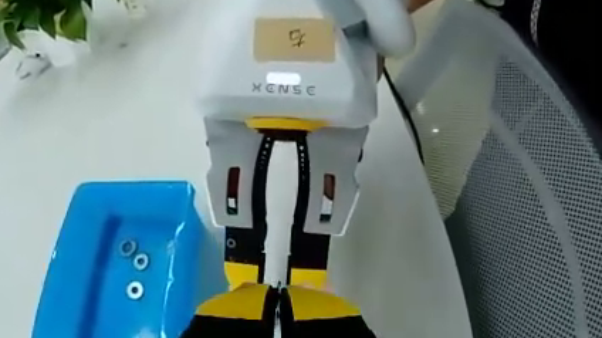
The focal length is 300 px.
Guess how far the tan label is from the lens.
9.1 cm.
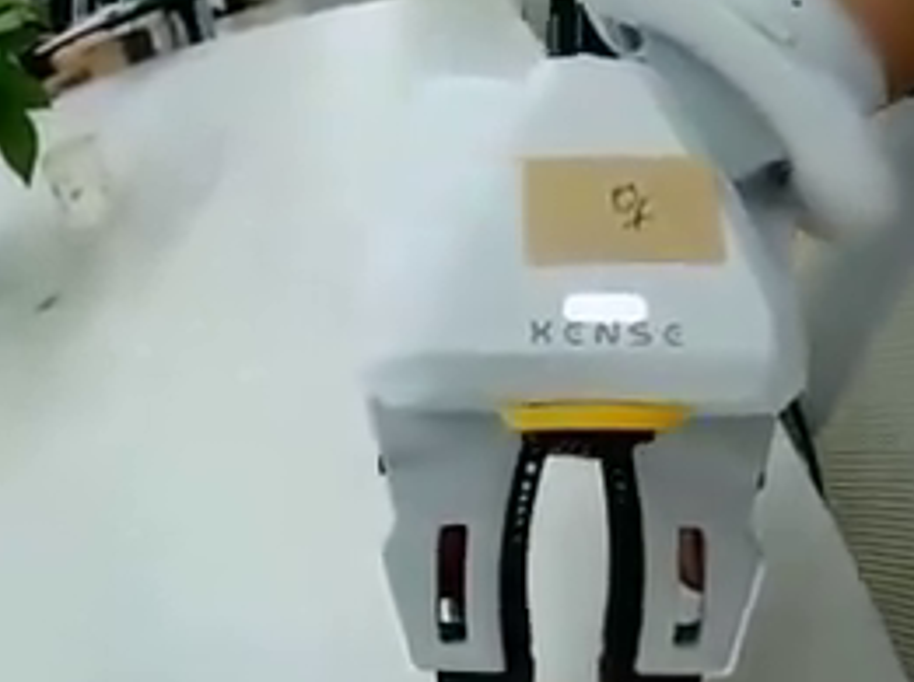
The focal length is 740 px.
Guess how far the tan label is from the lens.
9.0 cm.
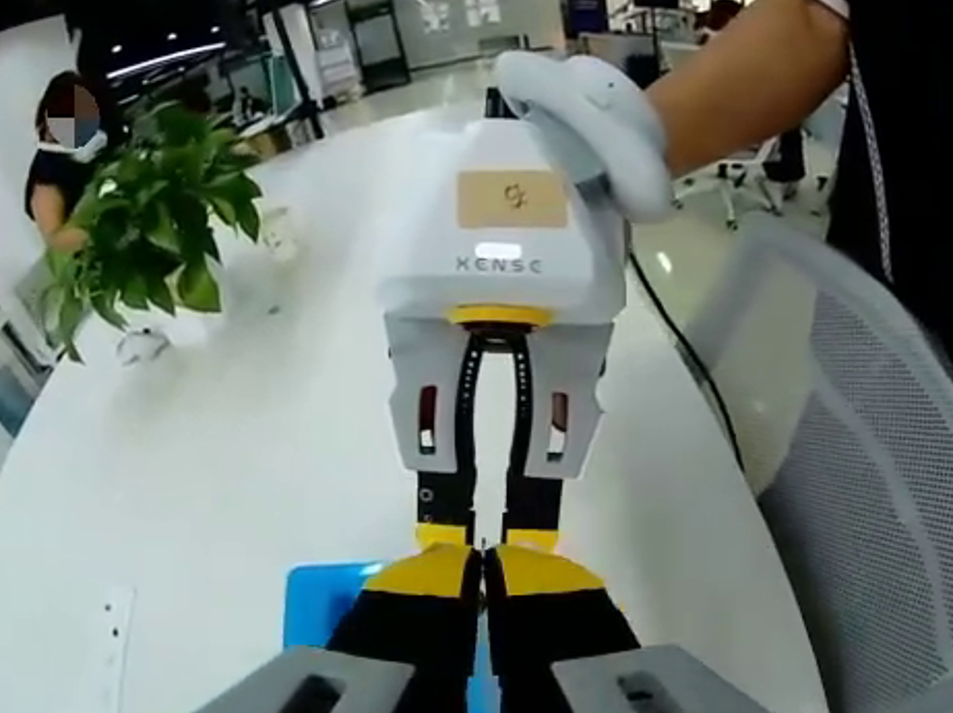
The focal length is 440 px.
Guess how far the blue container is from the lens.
26.0 cm.
